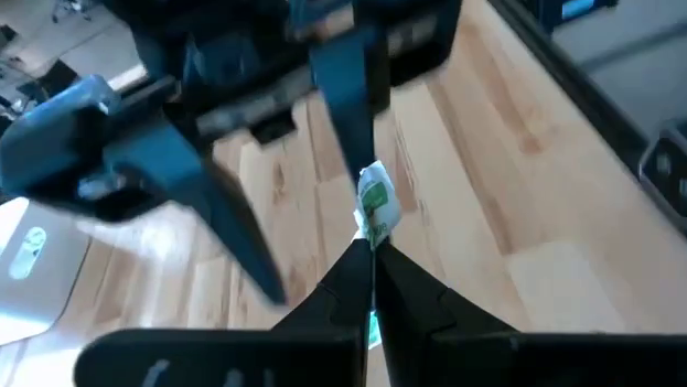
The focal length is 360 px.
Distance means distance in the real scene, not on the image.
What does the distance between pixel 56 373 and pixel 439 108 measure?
44.5 centimetres

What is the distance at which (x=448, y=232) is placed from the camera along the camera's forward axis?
25.8 centimetres

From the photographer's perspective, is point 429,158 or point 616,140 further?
point 429,158

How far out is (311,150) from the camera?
1.214ft

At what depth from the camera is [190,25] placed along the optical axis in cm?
13.5

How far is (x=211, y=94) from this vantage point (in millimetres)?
145

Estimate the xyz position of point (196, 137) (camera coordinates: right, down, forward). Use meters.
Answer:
(-0.059, -0.023, 0.145)

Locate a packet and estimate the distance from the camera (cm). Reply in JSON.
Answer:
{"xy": [374, 210], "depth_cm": 10.0}

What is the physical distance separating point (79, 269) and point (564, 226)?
498 mm

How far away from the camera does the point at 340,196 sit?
31.9 cm

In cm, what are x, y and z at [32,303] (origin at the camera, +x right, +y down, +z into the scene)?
(-31.9, 11.3, 36.2)

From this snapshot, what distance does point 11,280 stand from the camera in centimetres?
34.8

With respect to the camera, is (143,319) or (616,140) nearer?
(616,140)

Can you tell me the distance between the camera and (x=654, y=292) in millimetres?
189

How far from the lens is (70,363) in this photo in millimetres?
341

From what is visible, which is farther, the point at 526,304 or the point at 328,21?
the point at 328,21

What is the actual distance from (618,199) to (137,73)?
30.94 inches
